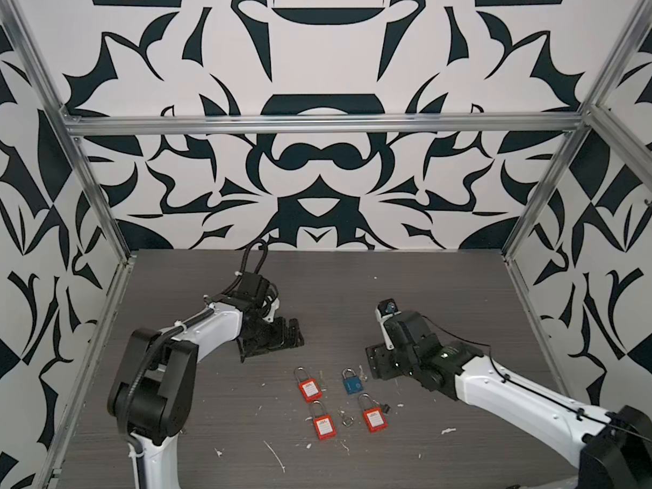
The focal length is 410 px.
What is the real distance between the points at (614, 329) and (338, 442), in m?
0.640
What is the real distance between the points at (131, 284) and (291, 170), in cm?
56.5
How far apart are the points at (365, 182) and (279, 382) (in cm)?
58.0
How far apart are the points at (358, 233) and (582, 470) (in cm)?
90.2
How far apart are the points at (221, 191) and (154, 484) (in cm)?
77.8
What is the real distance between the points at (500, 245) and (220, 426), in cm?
100.3
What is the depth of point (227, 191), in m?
1.127
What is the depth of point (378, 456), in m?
0.859
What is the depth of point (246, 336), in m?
0.835
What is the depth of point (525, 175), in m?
1.084
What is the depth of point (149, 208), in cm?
115.7
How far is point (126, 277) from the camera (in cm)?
123.5
